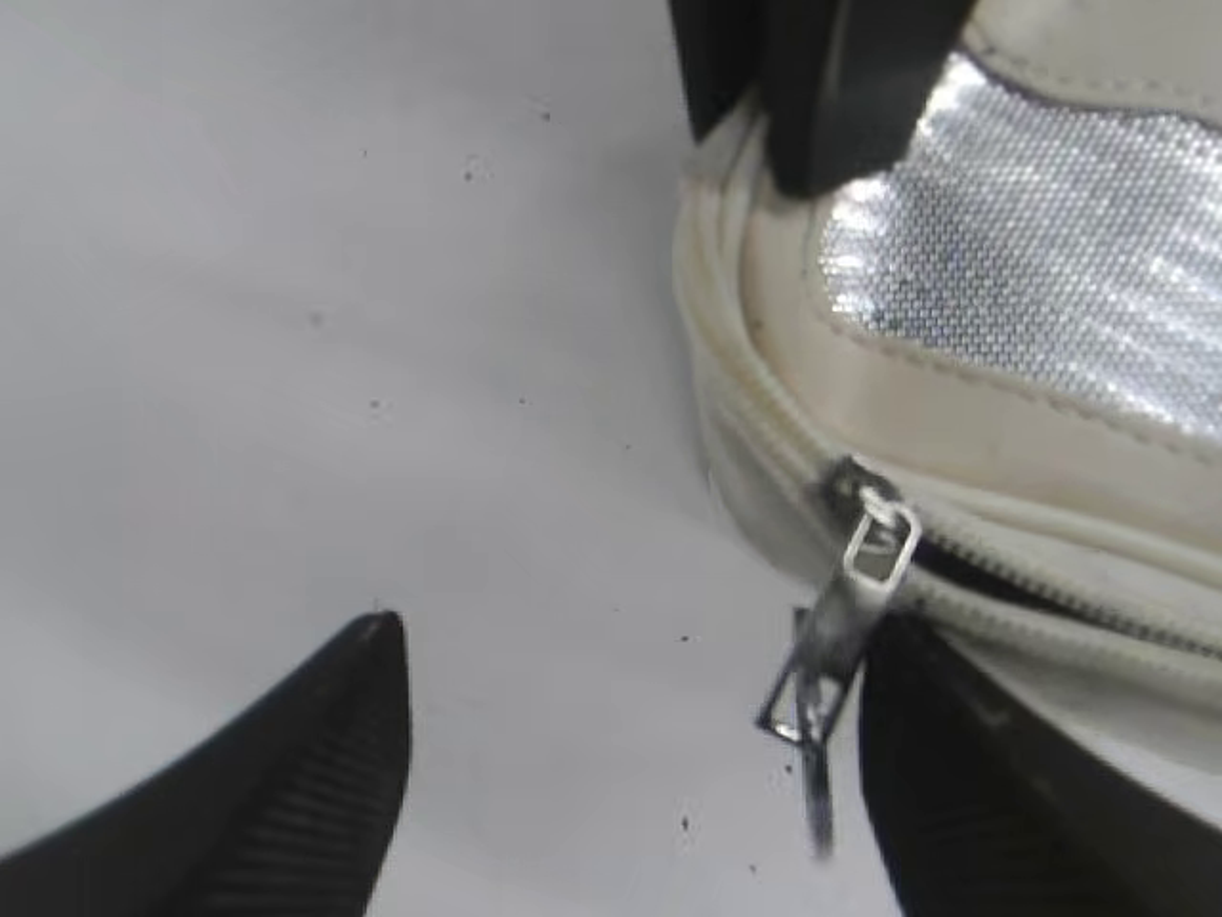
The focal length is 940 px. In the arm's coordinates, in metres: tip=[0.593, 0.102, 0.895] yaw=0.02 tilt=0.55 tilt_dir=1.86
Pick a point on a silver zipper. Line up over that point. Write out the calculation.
Silver zipper: pixel (829, 648)
Going straight down, the gripper lands at: (698, 643)
Offset right in the image ≈ 0.025 m
Offset up in the image ≈ 0.007 m
Image right, in the arm's axes = (cos(yaw), sin(yaw)) = (cos(0.02), sin(0.02)) = (1.000, 0.020)
Image up, in the arm's axes = (-sin(yaw), cos(yaw)) = (-0.020, 1.000)
Move = offset right × image right + offset up × image up = 0.025 × (1.000, 0.020) + 0.007 × (-0.020, 1.000) = (0.025, 0.007) m
New position = tip + move = (0.593, 0.102) + (0.025, 0.007) = (0.618, 0.109) m
Distance to move = √(0.025² + 0.007²) = 0.026 m
Lined up to begin with (within 0.02 m)? 0.026 ≥ 0.02, so no
